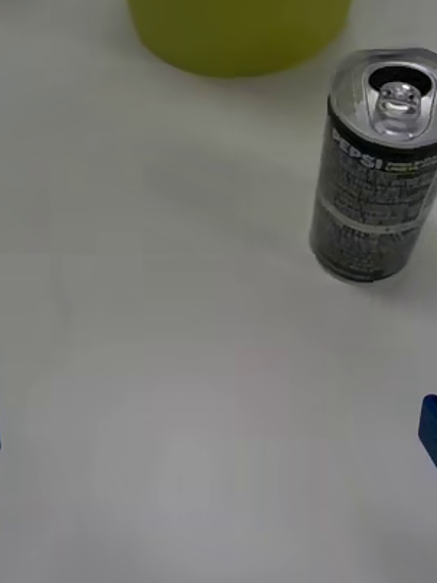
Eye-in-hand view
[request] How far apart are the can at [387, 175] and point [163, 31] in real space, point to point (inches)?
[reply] 8.1 in
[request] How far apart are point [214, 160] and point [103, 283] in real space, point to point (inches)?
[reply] 3.9 in
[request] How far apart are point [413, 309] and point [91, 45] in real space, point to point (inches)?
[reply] 11.0 in
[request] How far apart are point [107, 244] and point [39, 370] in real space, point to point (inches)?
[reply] 3.0 in
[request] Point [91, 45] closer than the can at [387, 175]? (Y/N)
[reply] N
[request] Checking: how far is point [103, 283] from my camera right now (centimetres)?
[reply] 28.7 cm
